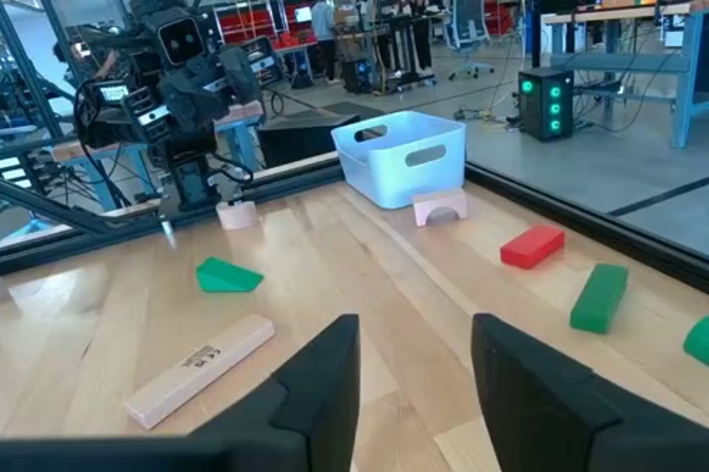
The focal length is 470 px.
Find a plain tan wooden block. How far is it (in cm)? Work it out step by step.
Position in the image: (153, 403)
Endpoints: (134, 417), (265, 318)
Size in the image = sqrt((265 - 134)^2 + (417 - 318)^2) = 164 px
Physical size: about 12.2 cm
Distance from the camera = focal length * physical size / size in the image = 470 * 12.2 / 164 = 35.0 cm
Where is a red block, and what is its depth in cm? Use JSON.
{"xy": [522, 252], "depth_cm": 43.3}
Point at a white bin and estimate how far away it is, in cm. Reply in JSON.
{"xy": [401, 164], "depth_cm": 58.4}
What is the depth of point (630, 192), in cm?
243.9
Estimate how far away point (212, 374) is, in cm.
36.4
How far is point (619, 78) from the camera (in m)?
3.712
